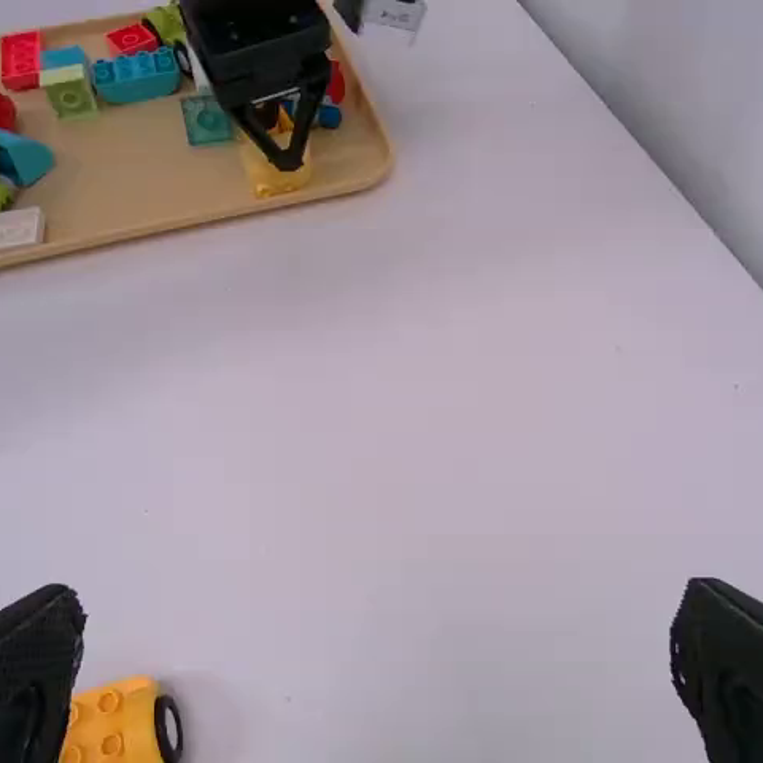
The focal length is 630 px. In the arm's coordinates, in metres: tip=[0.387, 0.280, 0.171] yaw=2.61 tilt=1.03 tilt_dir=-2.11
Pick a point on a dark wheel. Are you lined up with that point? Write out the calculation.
Dark wheel: pixel (166, 711)
Where the gripper would land if lowered vertically: (383, 729)
Error right in the image ≈ -0.095 m
Error up in the image ≈ 0.007 m
Image right, in the arm's axes = (cos(yaw), sin(yaw)) = (cos(2.61), sin(2.61)) = (-0.862, 0.507)
Image up, in the arm's axes = (-sin(yaw), cos(yaw)) = (-0.507, -0.862)
Move = error right × image right + error up × image up = -0.095 × (-0.862, 0.507) + 0.007 × (-0.507, -0.862) = (0.078, -0.054) m
New position = tip + move = (0.387, 0.280) + (0.078, -0.054) = (0.465, 0.226) m
Distance to move = √(0.078² + (-0.054)²) = 0.095 m
Lined up (within 0.02 m)? 0.095 ≥ 0.02, so no
